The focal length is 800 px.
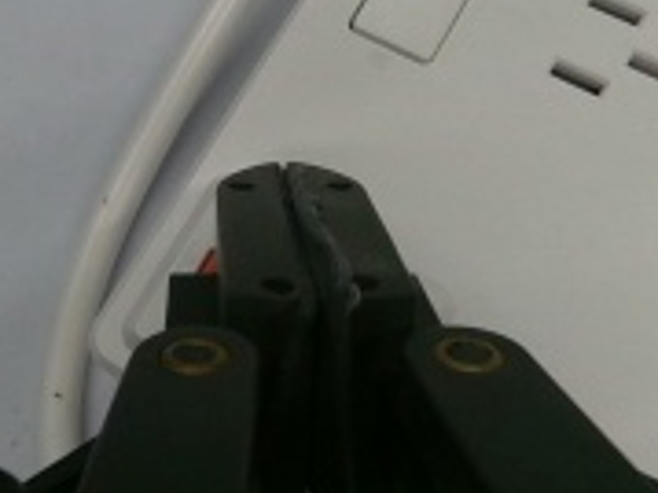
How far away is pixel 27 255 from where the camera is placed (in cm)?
14.1

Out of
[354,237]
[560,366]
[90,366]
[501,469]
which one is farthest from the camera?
[90,366]

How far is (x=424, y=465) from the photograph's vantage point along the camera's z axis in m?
0.074

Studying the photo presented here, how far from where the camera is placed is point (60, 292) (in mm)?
139

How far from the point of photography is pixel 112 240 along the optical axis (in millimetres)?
135

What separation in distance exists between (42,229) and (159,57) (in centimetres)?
4.0

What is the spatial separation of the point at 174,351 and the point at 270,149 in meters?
0.051

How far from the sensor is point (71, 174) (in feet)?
0.473

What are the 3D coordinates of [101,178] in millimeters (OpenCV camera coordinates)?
(-42, -13, 144)

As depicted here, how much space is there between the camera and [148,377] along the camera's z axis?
6.9 cm

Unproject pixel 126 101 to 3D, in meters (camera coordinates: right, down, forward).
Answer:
(-0.039, -0.028, 0.148)

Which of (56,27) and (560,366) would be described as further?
(56,27)

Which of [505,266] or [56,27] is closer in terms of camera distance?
[505,266]

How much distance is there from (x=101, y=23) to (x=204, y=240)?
0.071 m

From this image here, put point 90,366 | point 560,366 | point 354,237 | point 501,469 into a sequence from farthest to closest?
point 90,366
point 560,366
point 354,237
point 501,469

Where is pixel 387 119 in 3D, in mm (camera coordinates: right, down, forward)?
(8, -19, 120)

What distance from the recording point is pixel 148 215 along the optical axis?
142 mm

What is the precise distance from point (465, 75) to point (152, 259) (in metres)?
0.054

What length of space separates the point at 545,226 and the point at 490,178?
0.010m

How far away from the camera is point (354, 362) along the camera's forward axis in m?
0.080

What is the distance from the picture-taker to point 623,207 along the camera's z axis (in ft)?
0.384

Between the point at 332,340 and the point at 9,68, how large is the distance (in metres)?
0.102
